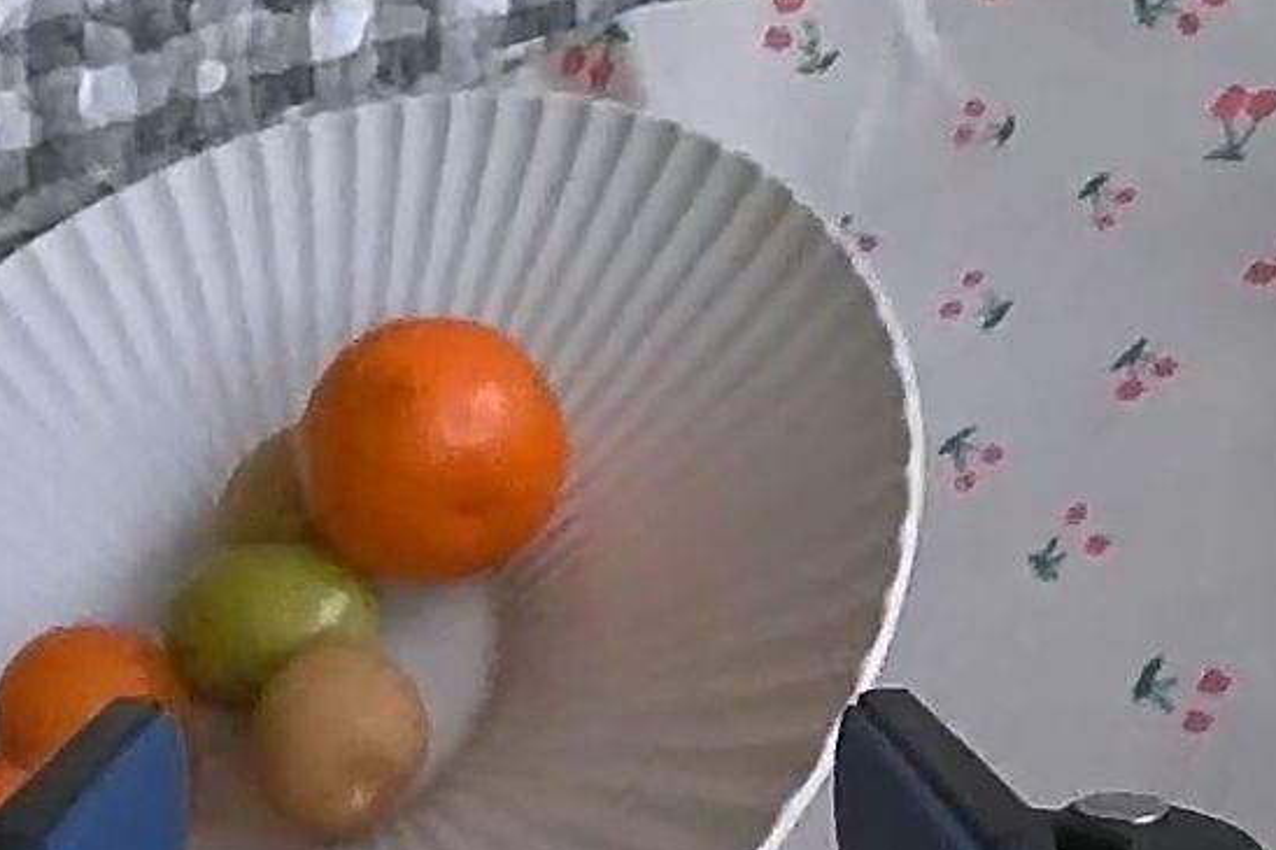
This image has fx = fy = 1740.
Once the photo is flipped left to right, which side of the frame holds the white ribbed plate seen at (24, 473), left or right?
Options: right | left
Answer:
right
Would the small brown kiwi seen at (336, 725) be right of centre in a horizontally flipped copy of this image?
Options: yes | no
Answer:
yes
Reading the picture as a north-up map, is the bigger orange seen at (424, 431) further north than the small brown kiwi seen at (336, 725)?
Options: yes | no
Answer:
yes
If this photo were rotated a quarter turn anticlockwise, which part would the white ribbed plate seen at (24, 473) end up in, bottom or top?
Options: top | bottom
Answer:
bottom
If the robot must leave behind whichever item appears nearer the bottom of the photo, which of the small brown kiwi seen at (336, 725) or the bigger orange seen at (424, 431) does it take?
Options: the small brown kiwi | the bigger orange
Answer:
the bigger orange
